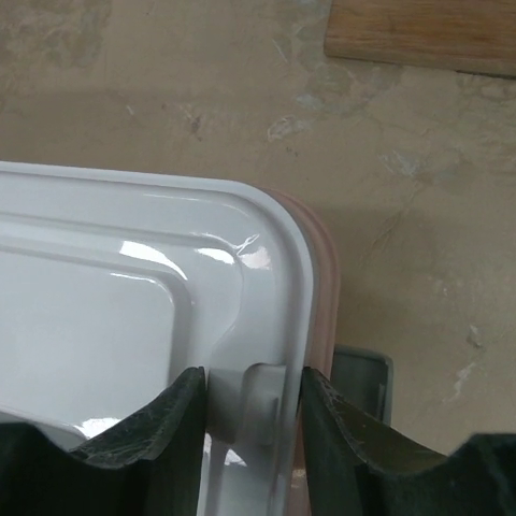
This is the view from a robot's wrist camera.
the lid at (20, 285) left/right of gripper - left
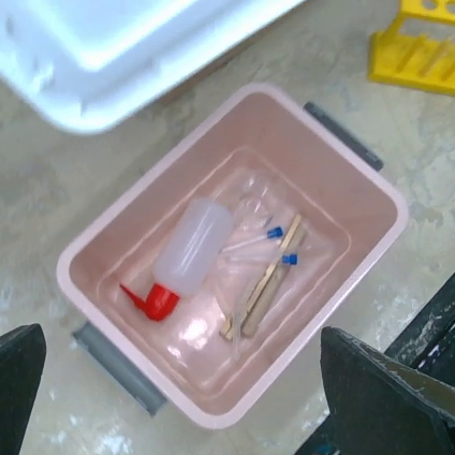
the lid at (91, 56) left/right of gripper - left
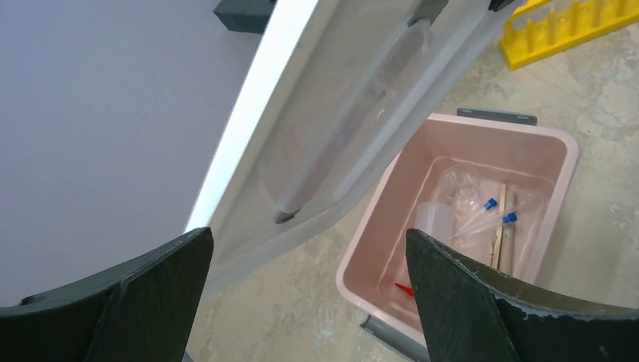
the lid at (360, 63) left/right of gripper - right
